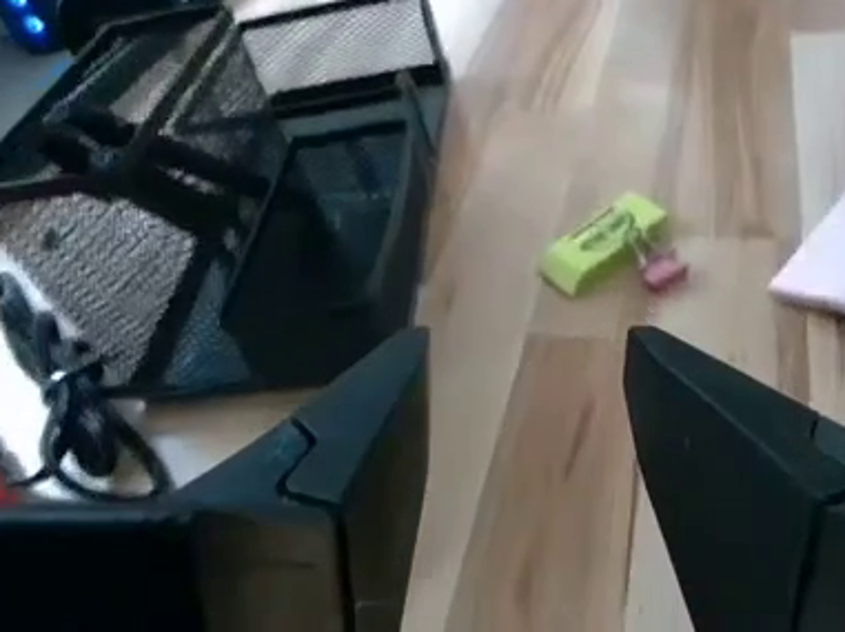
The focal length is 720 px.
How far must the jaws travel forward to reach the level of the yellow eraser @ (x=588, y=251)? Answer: ~5.8 in
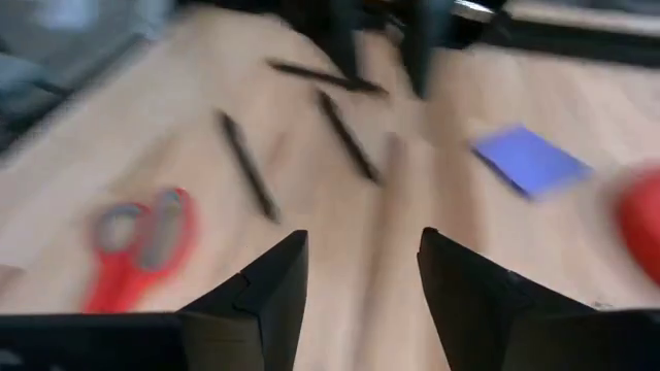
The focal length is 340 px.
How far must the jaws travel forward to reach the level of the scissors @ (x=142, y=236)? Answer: ~4.3 in
